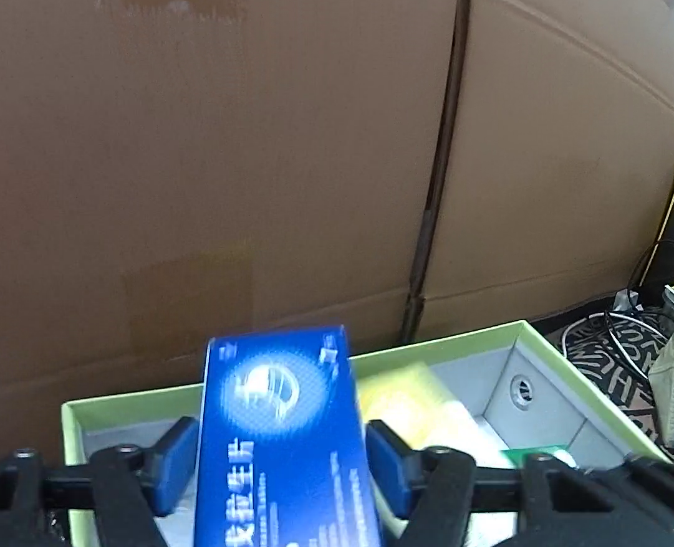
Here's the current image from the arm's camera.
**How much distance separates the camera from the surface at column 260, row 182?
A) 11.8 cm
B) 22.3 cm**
B

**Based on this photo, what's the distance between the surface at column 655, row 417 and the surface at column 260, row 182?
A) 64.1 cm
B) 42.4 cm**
B

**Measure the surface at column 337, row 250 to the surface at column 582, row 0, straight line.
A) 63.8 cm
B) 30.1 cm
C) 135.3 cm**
B

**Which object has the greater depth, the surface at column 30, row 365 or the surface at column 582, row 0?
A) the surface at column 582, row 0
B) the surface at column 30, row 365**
A

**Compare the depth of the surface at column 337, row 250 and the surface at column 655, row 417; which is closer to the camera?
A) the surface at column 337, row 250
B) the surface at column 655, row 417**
A

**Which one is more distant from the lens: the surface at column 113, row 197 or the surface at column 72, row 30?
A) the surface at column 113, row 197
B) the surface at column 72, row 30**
A

